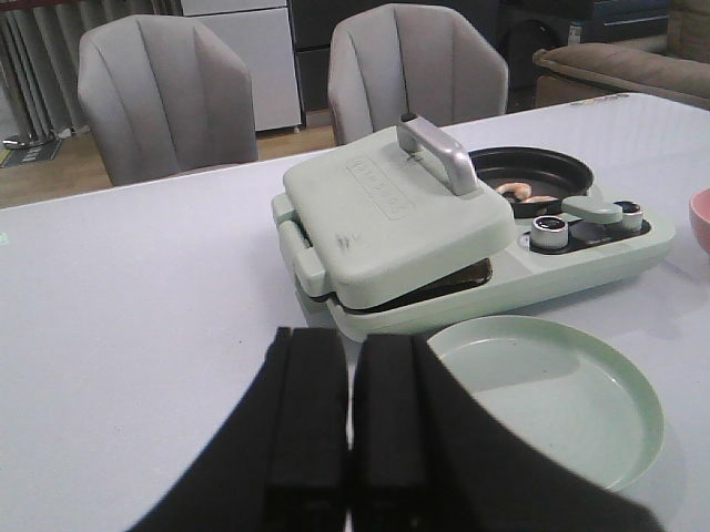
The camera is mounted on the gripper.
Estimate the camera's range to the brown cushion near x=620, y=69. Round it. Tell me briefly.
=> Roughly 65 in from the viewpoint.
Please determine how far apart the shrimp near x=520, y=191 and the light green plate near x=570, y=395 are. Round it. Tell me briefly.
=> Close to 10 in.
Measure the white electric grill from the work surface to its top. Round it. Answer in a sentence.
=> It's 6 in tall.
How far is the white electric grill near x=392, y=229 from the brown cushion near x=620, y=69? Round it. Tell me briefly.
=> Best guess: 59 in.
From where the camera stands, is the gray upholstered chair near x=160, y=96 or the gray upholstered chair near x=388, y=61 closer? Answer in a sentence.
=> The gray upholstered chair near x=388, y=61 is closer to the camera.
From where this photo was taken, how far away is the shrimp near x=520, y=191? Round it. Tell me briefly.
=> About 24 in.
